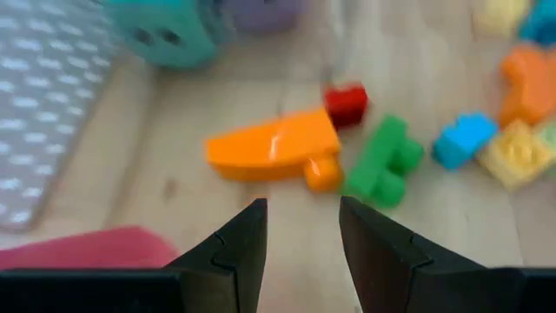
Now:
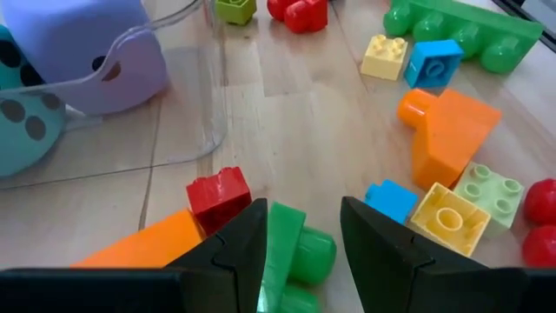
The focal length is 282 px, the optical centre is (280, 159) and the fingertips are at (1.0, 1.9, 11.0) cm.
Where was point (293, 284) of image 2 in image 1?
[389, 170]
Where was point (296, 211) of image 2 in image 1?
[399, 123]
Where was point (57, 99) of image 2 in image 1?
[219, 11]
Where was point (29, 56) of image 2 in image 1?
out of view
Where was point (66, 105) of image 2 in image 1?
[226, 17]
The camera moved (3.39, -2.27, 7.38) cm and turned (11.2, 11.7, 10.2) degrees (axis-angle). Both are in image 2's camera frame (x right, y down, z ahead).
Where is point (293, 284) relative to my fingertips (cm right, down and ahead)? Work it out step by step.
Same point in image 1: (389, 170)
Lens distortion: small
Without the rotation = (389, 170) rotated by (-11.2, -11.7, -10.2) degrees = (333, 210)
Shift in y = 210 − 284 = -74 px
Pixels from centre = 210 − 159 = 51 px
Depth = (focal length × move down − pixels from centre × move ahead) / shift = (282 × (-2.27) − 51 × 7.38) / (-74) = (-640.14 − 376.38) / (-74) = -1016.52 / (-74) = 13.7 cm
Right of the camera = (x − centre x) × depth / focal length = (293 − 280) × 13.7 / 282 = 0.6 cm
Down from the camera = (y − centre y) × depth / focal length = (284 − 159) × 13.7 / 282 = 6.1 cm
Offset = (right, down, depth) − fingertips = (0.6, 6.1, 13.7) − (1.0, 1.9, 11.0) = (-0.4, 4.2, 2.7) cm
If I closed now, would that point be between the fingertips? no
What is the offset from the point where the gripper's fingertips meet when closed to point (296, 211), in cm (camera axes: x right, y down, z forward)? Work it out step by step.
Same point in image 1: (399, 123)
Lens distortion: small
Without the rotation = (399, 123) rotated by (-11.2, -11.7, -10.2) degrees = (332, 165)
Shift in y = 165 − 211 = -46 px
Pixels from centre = 165 − 159 = 6 px
Depth = (focal length × move down − pixels from centre × move ahead) / shift = (282 × (-2.27) − 6 × 7.38) / (-46) = (-640.14 − 44.28) / (-46) = -684.42 / (-46) = 14.9 cm
Right of the camera = (x − centre x) × depth / focal length = (296 − 280) × 14.9 / 282 = 0.8 cm
Down from the camera = (y − centre y) × depth / focal length = (211 − 159) × 14.9 / 282 = 2.7 cm
Offset = (right, down, depth) − fingertips = (0.8, 2.7, 14.9) − (1.0, 1.9, 11.0) = (-0.2, 0.8, 3.9) cm
If I closed now, would that point be between the fingertips? no
